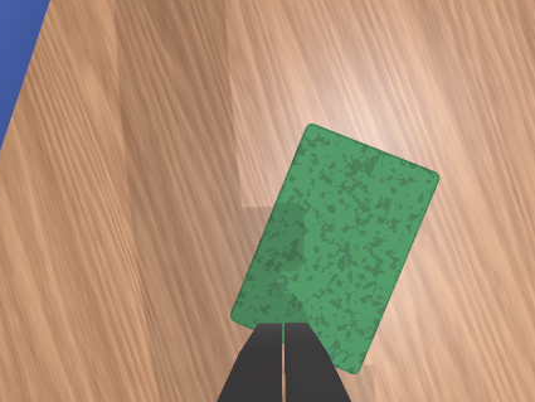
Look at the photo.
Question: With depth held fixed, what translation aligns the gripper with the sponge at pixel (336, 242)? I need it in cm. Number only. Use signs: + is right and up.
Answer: (+2.1, +0.4)

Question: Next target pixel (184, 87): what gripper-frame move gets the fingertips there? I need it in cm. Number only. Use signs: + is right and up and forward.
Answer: (-4.7, +6.3, +10.6)

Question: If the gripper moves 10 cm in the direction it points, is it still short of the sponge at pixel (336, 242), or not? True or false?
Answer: False

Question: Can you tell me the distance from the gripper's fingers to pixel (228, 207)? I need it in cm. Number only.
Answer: 9.5

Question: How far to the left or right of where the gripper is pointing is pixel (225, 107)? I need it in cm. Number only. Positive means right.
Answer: -2.7

